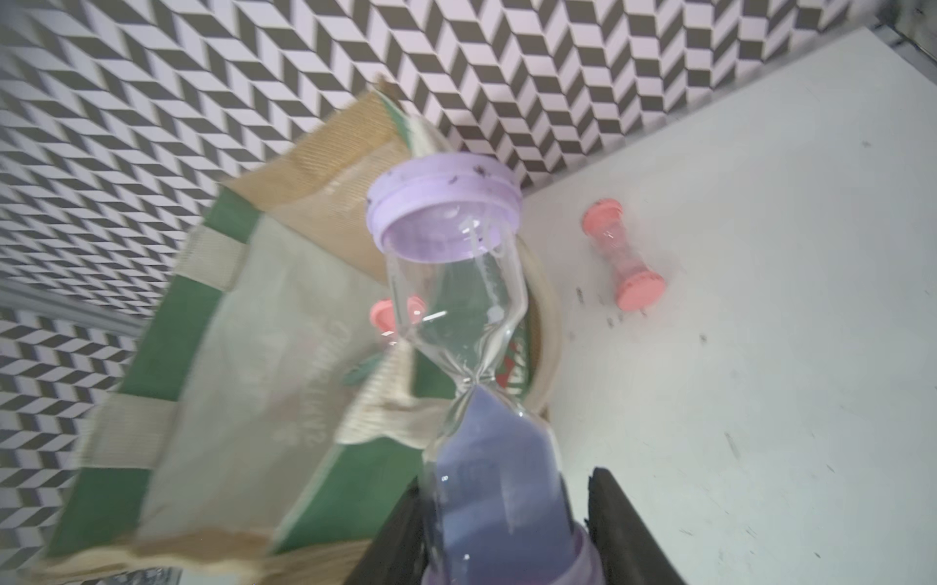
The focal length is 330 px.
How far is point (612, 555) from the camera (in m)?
0.069
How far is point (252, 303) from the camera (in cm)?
25.5
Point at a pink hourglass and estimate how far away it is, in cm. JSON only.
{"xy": [623, 261], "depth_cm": 30.9}
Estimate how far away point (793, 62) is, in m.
0.337
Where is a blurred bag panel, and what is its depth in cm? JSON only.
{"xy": [227, 354], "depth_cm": 23.7}
